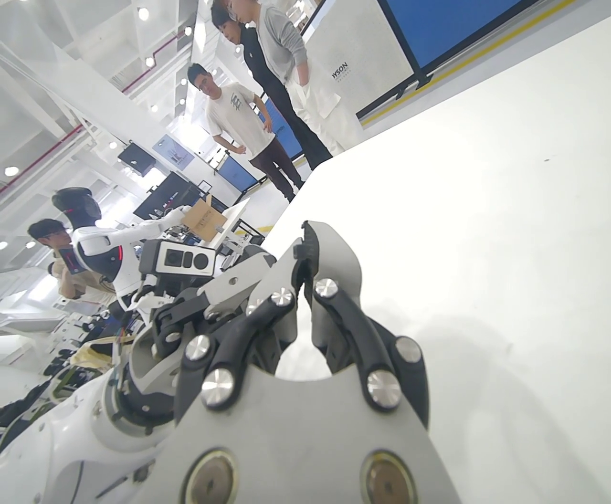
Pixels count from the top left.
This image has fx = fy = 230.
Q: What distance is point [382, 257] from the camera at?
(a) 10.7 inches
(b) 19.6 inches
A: a
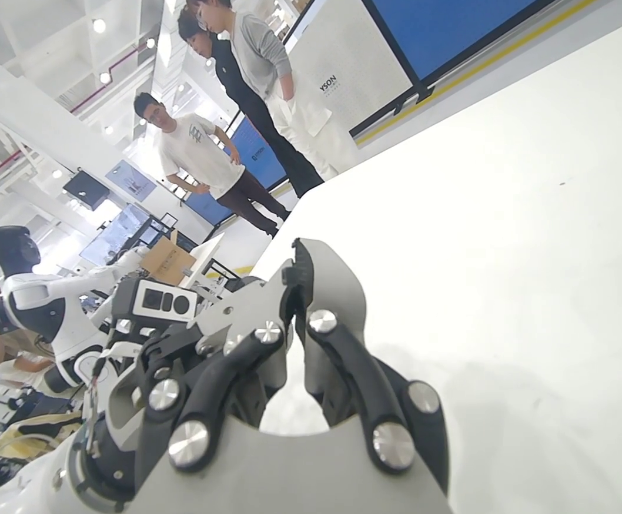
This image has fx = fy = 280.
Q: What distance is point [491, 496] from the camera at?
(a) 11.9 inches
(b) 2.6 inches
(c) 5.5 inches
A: c
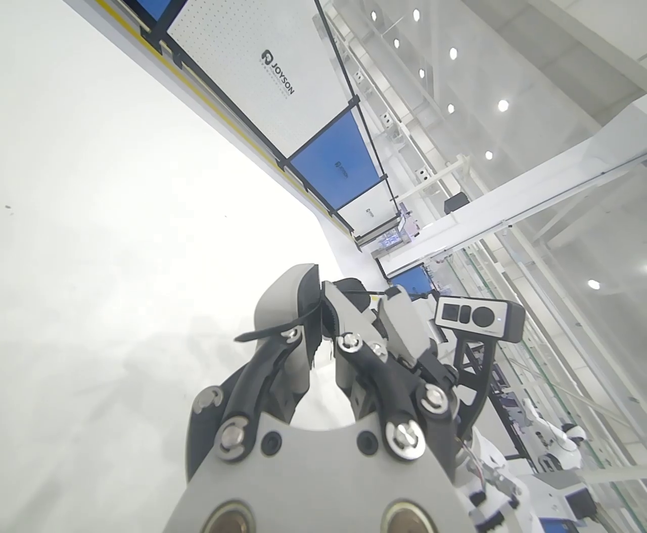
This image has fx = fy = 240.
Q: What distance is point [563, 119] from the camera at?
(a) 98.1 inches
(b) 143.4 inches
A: a
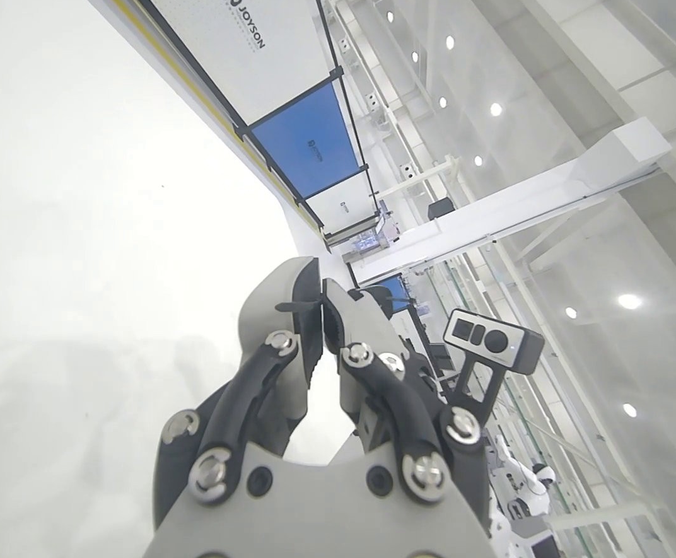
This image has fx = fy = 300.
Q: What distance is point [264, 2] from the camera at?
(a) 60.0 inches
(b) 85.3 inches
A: a
